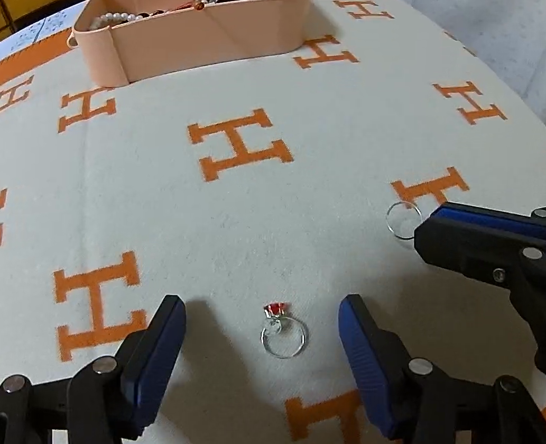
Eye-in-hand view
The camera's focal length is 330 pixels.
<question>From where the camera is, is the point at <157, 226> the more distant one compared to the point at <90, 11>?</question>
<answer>no</answer>
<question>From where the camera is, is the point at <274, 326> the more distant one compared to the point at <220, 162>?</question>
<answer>no</answer>
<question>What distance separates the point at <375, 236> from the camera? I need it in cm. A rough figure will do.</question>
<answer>14 centimetres</answer>
